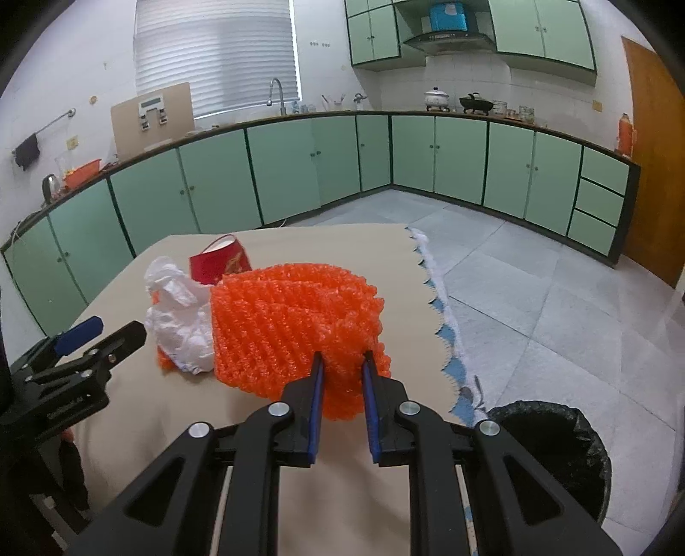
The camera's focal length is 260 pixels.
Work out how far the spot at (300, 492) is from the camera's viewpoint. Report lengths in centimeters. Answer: approx. 12.4 cm
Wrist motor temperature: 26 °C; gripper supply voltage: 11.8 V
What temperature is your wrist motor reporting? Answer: My wrist motor is reporting 26 °C.
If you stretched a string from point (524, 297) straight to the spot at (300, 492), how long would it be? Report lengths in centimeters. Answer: approx. 123.2 cm
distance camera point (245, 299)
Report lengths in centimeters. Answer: approx. 13.7 cm
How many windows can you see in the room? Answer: Just one.
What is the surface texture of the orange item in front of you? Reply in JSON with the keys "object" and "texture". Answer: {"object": "orange item", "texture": "bumpy, net-like"}
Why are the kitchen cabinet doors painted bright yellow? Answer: They're pale green, not yellow.
